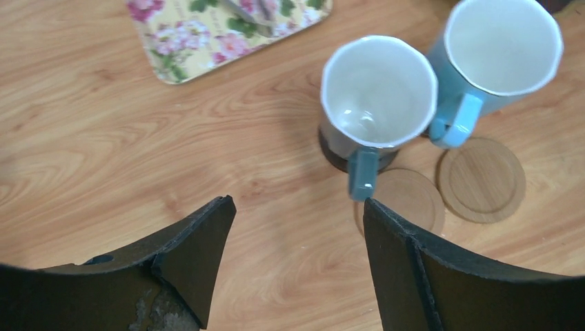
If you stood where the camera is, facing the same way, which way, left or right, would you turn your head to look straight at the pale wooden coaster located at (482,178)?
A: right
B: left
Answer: A
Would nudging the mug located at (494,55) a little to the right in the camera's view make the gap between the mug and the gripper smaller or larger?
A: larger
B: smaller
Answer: A
